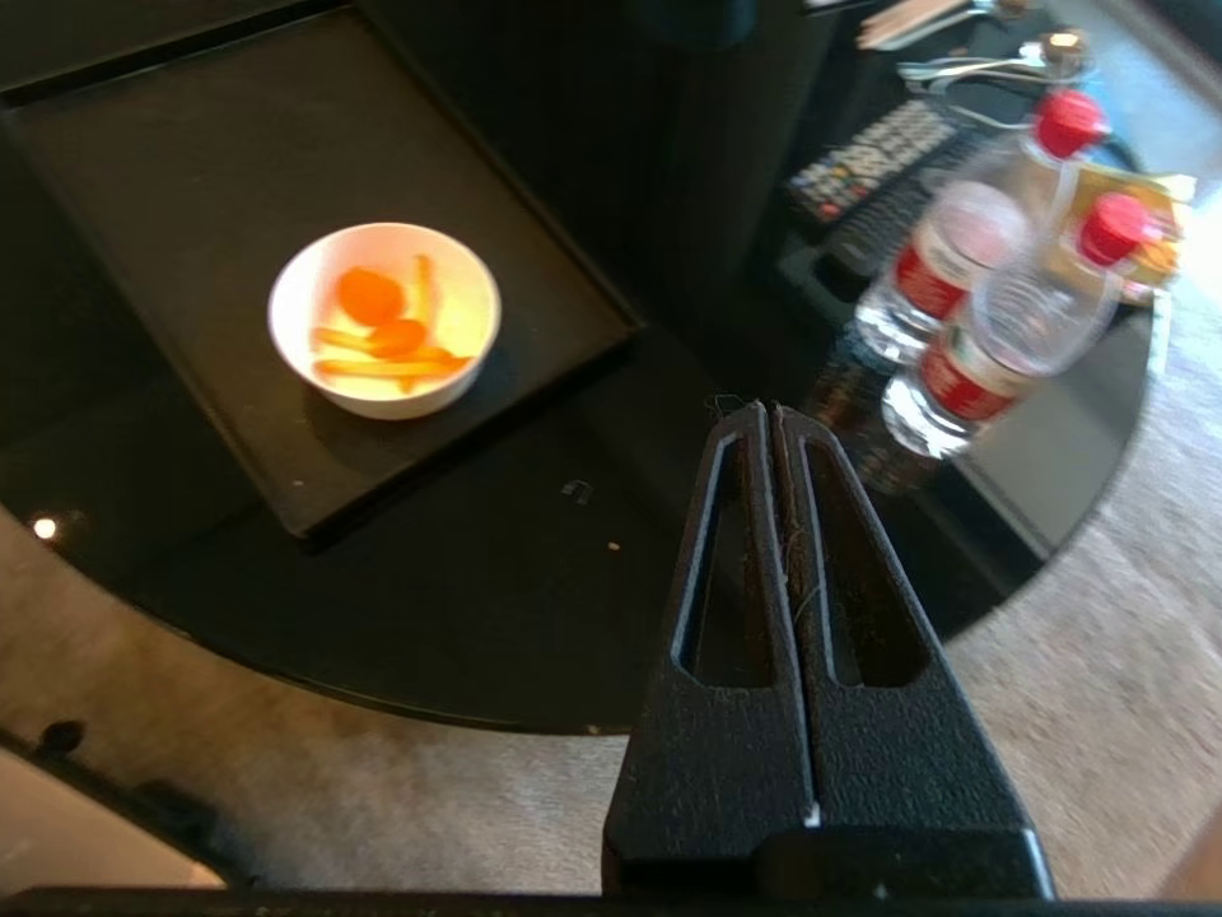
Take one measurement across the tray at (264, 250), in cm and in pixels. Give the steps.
Physical size ~ 24.3 cm
Endpoints: (148, 331), (456, 119)
Apparent size = sqrt((456 - 148)**2 + (331 - 119)**2) = 374 px
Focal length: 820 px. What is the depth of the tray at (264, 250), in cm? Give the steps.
Depth = focal length * physical size / apparent size = 820 * 24.3 / 374 = 53.3 cm
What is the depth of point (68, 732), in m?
0.747
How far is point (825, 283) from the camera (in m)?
0.590
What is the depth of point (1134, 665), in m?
1.025
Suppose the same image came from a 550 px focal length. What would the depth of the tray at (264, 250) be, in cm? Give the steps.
Depth = focal length * physical size / apparent size = 550 * 24.3 / 374 = 35.7 cm
